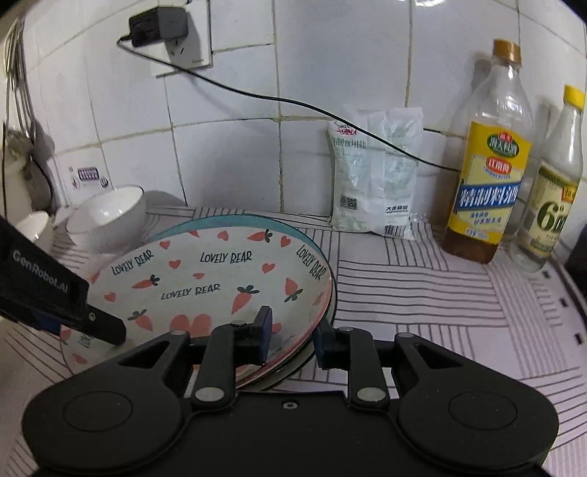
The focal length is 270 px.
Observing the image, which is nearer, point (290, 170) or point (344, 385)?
point (344, 385)

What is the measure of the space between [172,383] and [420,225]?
14.05 inches

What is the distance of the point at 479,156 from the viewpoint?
0.214 meters

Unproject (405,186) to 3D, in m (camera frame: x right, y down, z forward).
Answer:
(0.127, -0.074, 0.271)

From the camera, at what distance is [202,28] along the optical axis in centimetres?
22.6

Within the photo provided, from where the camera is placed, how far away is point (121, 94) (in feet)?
0.944

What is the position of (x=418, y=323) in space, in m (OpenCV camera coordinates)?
(0.116, 0.062, 0.219)

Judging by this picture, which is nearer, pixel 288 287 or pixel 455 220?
pixel 288 287

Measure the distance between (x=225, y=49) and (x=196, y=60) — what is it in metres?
0.038

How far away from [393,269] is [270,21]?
30.9cm

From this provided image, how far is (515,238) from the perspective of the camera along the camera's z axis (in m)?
0.269

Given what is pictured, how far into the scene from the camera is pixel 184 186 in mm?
376

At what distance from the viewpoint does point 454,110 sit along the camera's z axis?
247mm

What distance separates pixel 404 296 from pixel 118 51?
0.478 meters

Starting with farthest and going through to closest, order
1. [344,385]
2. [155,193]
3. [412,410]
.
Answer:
1. [155,193]
2. [344,385]
3. [412,410]

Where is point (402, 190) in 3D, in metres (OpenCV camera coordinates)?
(0.123, -0.068, 0.272)

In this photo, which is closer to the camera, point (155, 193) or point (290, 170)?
point (290, 170)

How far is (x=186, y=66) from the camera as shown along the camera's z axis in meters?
0.257

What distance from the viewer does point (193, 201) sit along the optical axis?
0.391 metres

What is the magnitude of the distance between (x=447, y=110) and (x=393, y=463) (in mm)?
343

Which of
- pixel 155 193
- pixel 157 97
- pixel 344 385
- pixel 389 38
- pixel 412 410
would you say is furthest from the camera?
pixel 155 193

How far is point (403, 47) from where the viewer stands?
0.216 meters

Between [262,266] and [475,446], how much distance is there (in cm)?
19.5
